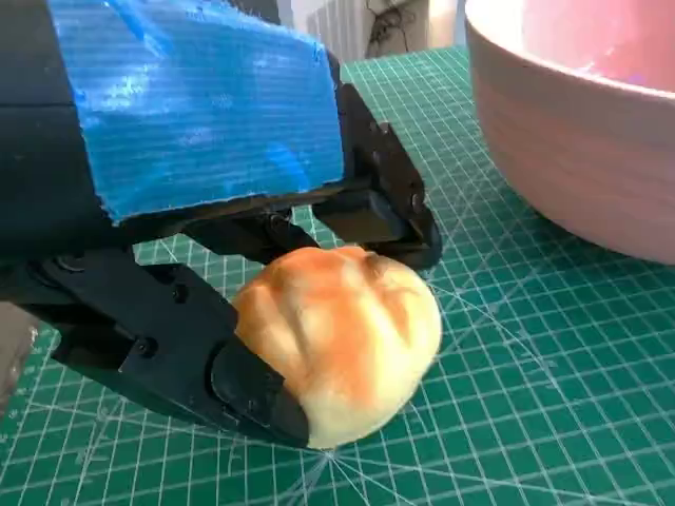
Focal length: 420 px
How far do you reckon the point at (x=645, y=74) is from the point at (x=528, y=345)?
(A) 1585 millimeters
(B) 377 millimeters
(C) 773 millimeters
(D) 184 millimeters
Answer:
D
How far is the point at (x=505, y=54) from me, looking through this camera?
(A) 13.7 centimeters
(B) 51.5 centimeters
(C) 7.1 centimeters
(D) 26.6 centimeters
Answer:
A
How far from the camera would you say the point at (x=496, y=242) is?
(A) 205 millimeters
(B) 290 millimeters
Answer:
A
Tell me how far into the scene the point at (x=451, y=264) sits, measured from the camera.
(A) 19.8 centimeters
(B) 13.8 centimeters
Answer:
A
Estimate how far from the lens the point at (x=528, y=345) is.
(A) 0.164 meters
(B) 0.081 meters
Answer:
A
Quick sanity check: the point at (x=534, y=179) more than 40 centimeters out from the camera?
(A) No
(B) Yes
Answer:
A
